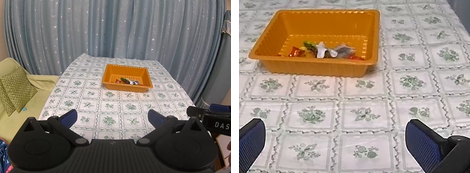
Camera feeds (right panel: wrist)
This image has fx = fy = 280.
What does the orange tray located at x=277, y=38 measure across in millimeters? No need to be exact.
276 millimeters
